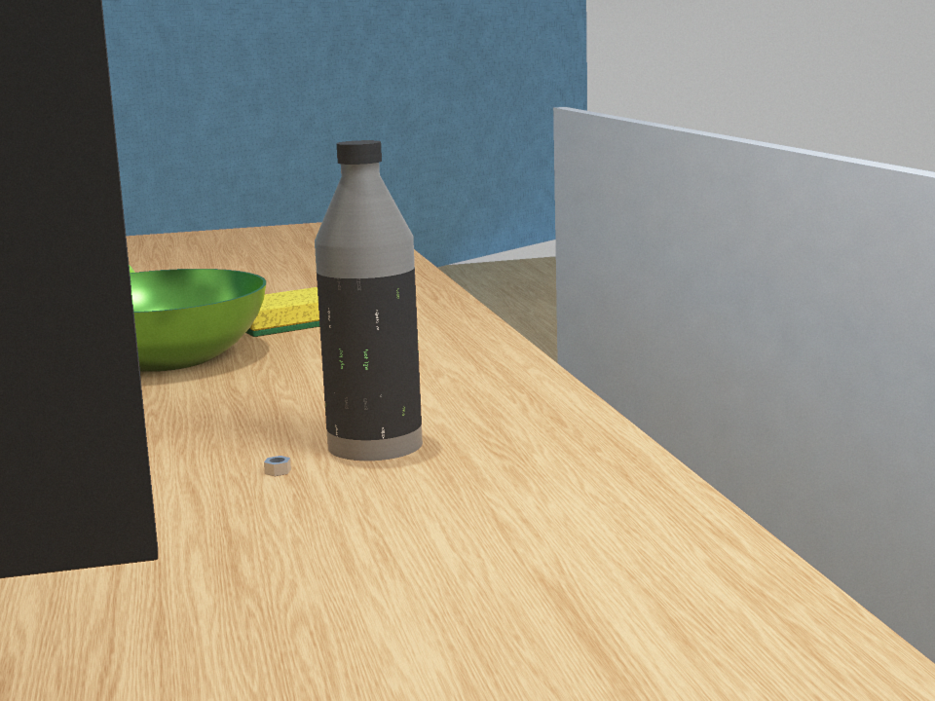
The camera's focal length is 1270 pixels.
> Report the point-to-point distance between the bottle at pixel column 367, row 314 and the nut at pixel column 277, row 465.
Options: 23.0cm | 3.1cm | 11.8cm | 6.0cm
11.8cm
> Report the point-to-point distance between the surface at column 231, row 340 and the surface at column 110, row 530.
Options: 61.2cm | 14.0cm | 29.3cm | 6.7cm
61.2cm
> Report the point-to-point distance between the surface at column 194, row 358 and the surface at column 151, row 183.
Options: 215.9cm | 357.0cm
357.0cm
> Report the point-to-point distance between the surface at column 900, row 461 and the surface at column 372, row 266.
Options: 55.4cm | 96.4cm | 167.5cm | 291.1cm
55.4cm
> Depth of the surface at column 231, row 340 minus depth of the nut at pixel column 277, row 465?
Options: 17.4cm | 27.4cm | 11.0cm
27.4cm
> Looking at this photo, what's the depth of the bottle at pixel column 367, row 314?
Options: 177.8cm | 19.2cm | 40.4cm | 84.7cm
84.7cm
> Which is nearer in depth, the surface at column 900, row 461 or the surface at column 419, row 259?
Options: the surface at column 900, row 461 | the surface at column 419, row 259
the surface at column 900, row 461
